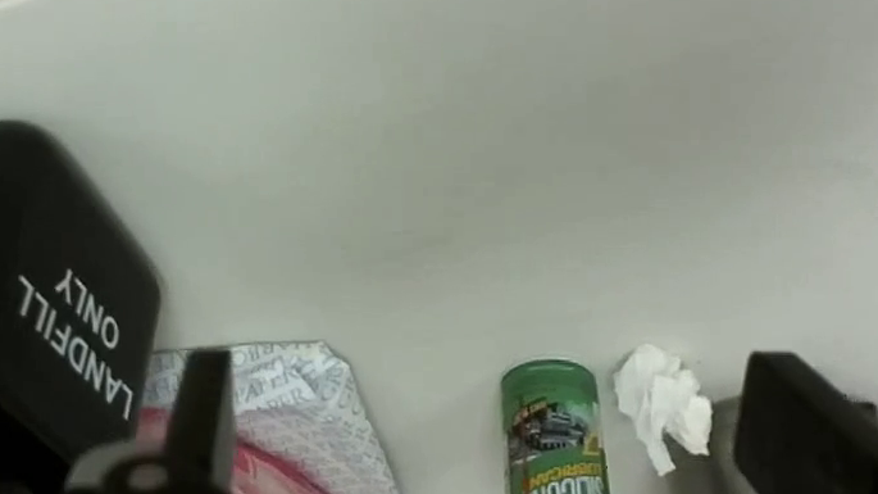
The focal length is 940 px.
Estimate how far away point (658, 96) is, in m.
0.461
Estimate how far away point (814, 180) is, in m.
0.494
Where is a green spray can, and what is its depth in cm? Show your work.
Location: (558, 444)
Endpoints: (507, 480), (608, 474)
Size in pixels = √((608 - 507)² + (480 - 474)²) = 101 px
Actual size ≈ 6.2 cm
Depth = focal length · actual size / size in pixels = 940 · 6.2 / 101 = 57.7 cm
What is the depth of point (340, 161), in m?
0.514
